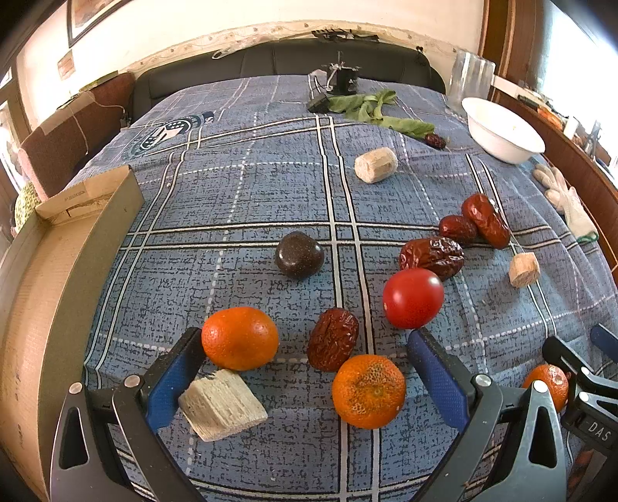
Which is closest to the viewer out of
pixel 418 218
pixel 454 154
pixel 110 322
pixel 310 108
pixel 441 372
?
pixel 441 372

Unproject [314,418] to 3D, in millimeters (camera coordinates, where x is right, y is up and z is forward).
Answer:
(3, -70, 88)

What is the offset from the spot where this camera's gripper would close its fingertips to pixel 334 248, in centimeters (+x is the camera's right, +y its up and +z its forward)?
(1.6, 4.2, 1.4)

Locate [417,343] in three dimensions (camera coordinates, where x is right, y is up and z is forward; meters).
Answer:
(0.049, -0.038, 0.095)

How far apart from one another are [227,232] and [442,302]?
0.135 metres

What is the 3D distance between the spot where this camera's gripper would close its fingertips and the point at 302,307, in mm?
14

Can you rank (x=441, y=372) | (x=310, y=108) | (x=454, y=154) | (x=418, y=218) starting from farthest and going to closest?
(x=310, y=108), (x=454, y=154), (x=418, y=218), (x=441, y=372)

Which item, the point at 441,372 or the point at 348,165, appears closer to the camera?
the point at 441,372

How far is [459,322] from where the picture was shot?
11.3cm

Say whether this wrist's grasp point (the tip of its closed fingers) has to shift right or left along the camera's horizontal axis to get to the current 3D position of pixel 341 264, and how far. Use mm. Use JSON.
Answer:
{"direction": "right", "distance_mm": 20}

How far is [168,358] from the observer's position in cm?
7.5

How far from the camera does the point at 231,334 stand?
84mm

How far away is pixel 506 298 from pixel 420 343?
0.092 metres

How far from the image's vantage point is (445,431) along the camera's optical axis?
0.079 m

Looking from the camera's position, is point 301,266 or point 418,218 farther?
point 418,218

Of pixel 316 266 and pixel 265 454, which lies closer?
pixel 265 454

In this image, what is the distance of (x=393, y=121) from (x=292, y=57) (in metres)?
1.056

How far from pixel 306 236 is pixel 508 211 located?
0.198 metres

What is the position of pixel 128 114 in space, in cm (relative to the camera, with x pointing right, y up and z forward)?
(-114.8, 93.2, 96.5)

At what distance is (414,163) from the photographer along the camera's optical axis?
202 mm

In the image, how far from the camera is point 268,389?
0.316ft

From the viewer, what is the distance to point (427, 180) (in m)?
0.191

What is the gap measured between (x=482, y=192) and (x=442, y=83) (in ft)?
4.046

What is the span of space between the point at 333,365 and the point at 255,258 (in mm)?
78

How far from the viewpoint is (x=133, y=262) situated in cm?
13.8

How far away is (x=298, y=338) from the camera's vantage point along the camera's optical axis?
0.368ft

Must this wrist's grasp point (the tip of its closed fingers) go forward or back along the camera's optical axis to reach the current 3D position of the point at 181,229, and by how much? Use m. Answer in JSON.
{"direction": "forward", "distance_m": 0.025}
